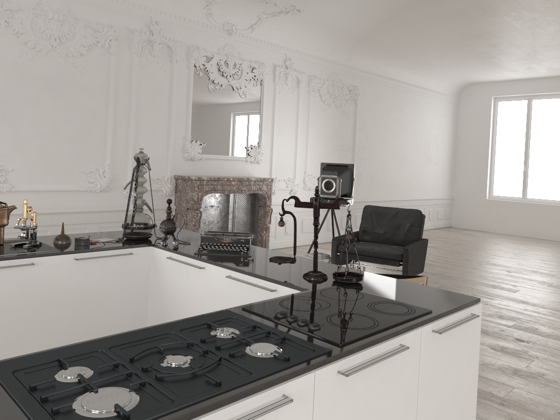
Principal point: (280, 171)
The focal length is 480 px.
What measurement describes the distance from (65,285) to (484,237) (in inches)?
403

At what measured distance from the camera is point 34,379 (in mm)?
1256

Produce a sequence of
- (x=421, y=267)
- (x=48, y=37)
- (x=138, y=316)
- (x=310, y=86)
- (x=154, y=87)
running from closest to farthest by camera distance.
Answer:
1. (x=138, y=316)
2. (x=48, y=37)
3. (x=421, y=267)
4. (x=154, y=87)
5. (x=310, y=86)

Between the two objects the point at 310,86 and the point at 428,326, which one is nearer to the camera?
the point at 428,326

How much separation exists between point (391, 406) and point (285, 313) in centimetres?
50

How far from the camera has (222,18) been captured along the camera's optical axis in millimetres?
7224

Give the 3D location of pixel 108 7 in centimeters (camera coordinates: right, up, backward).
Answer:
(-214, 204, -602)

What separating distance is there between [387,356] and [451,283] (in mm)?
5225

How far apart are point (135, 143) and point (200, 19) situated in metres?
2.07

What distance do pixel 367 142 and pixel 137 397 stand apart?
364 inches

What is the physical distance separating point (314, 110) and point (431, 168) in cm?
465

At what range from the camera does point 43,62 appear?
5540 millimetres

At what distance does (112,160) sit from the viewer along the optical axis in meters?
6.18

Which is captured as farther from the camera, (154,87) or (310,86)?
(310,86)

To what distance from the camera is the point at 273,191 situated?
26.8 feet

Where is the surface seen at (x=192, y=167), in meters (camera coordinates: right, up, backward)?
(-1.27, 0.05, -7.05)

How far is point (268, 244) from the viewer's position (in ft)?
24.9

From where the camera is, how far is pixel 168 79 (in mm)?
6695

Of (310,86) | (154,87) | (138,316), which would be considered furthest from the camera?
(310,86)

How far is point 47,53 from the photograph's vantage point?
5.56m

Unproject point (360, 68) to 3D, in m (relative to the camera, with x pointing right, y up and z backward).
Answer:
(1.63, 2.08, -9.79)

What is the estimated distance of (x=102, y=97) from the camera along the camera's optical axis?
19.9 ft
